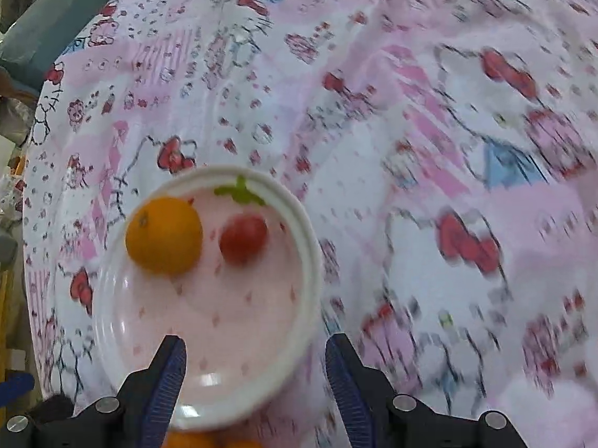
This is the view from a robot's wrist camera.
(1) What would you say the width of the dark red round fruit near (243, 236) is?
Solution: 3.3 centimetres
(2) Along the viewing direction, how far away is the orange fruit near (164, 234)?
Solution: 22.6 centimetres
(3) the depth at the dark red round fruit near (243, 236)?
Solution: 22.2 centimetres
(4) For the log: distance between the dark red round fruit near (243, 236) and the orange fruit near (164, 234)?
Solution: 5.7 centimetres
